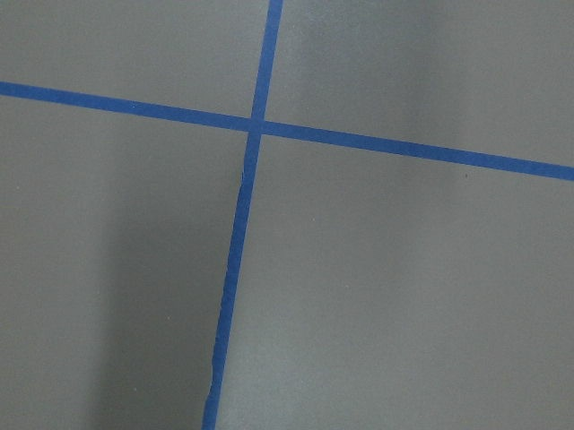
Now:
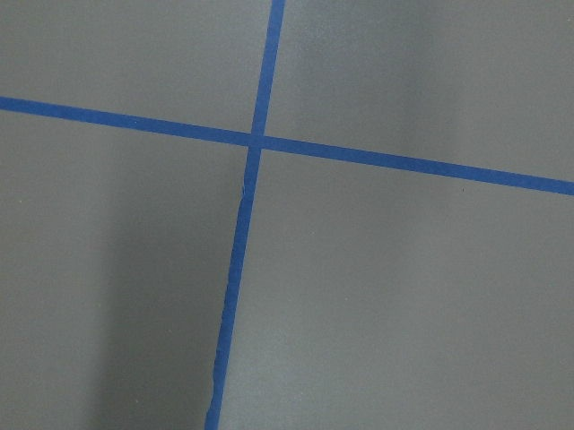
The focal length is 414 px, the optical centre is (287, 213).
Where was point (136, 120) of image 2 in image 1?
[135, 105]
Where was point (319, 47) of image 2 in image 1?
[320, 30]
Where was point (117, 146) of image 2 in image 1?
[116, 131]
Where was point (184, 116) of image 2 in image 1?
[183, 101]
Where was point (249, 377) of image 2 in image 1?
[249, 365]
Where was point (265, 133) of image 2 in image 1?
[265, 118]
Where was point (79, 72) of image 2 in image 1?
[78, 56]
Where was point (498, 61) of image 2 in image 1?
[503, 44]
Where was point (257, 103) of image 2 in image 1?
[257, 88]
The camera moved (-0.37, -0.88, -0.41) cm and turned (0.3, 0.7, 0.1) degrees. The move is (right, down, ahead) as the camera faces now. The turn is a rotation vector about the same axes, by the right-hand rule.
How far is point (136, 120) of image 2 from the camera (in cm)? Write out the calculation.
Same point in image 1: (135, 105)
Lens distortion: small
With the camera's turn undone = (135, 105) rotated by (-0.3, -0.7, -0.1) degrees = (129, 107)
Shift in y = 107 - 120 = -13 px
Pixels from centre = 107 - 213 = -106 px
Depth = (focal length * move down - pixels from centre * move ahead) / shift = (414 * (-0.88) - (-106) * (-0.41)) / (-13) = (-364.32 - 43.46) / (-13) = -407.78 / (-13) = 31.4 cm
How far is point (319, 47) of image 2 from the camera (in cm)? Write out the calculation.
Same point in image 1: (320, 30)
Lens distortion: small
With the camera's turn undone = (320, 30) rotated by (-0.3, -0.7, -0.1) degrees = (315, 33)
Shift in y = 33 - 47 = -14 px
Pixels from centre = 33 - 213 = -180 px
Depth = (focal length * move down - pixels from centre * move ahead) / shift = (414 * (-0.88) - (-180) * (-0.41)) / (-14) = (-364.32 - 73.8) / (-14) = -438.12 / (-14) = 31.3 cm
